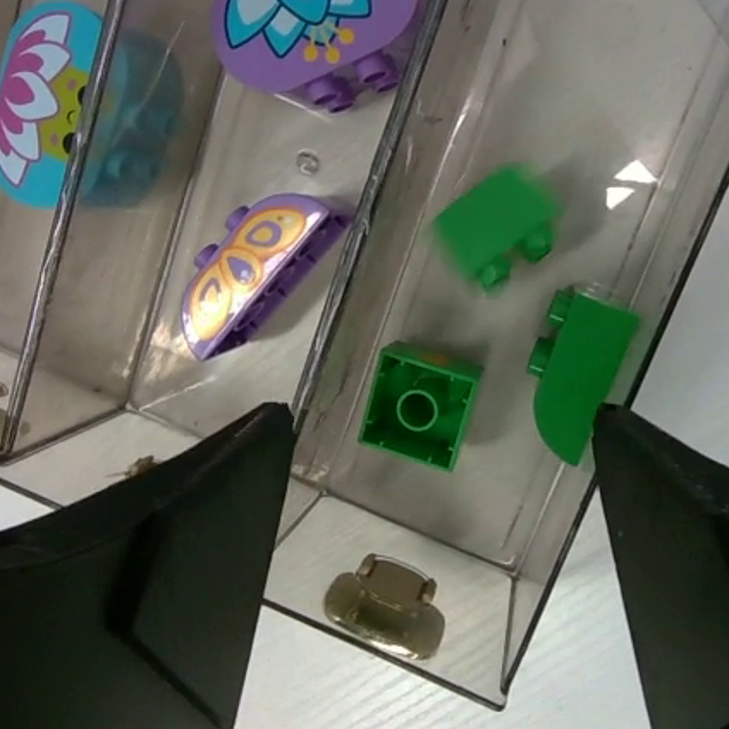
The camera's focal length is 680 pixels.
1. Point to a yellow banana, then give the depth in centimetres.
There isn't a yellow banana in this view.
